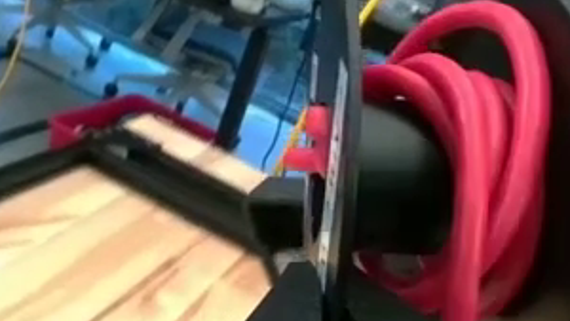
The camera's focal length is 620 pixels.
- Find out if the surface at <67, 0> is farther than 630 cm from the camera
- no
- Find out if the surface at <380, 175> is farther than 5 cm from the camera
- yes
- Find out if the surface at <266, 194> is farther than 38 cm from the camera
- no
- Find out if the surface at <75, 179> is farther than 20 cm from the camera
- yes
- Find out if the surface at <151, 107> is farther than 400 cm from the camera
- no
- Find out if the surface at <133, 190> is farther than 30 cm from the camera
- yes
